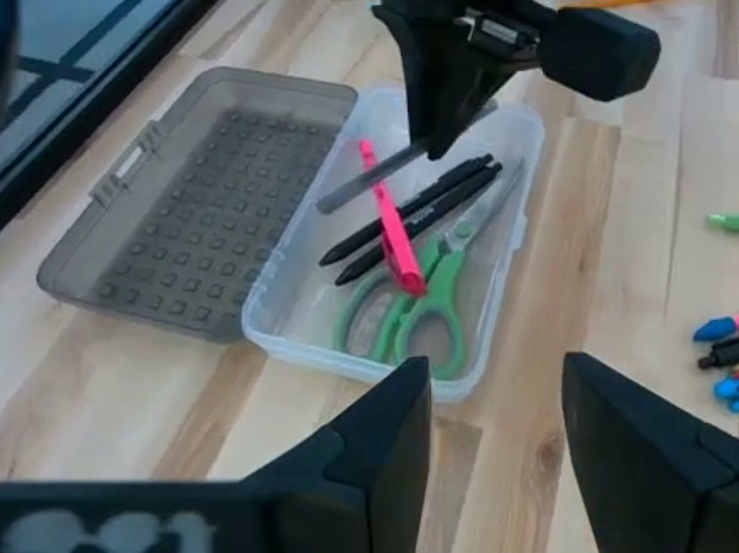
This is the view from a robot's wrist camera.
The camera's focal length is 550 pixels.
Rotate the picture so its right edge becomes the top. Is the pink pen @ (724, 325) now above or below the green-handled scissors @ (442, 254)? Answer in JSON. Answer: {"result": "above"}
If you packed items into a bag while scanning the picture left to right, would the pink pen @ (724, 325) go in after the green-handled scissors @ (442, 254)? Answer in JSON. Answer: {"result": "yes"}
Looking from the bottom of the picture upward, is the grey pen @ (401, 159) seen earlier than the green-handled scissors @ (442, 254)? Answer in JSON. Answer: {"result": "no"}
